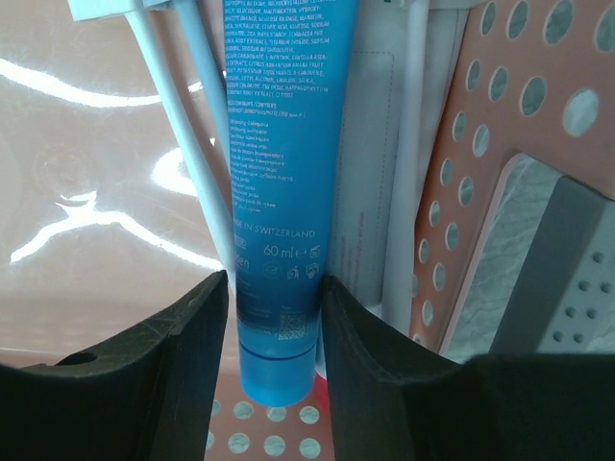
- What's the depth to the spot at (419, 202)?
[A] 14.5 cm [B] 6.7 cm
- A
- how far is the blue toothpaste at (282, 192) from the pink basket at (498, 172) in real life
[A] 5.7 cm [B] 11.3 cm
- A
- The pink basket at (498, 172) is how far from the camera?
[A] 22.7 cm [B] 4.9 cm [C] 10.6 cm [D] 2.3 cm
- C
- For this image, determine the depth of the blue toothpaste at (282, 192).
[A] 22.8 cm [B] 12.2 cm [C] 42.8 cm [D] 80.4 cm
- B
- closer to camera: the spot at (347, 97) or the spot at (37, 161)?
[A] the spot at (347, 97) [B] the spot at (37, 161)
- A
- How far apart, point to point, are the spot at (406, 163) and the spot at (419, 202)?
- 2.2 cm
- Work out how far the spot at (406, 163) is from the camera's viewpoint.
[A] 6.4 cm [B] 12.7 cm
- B
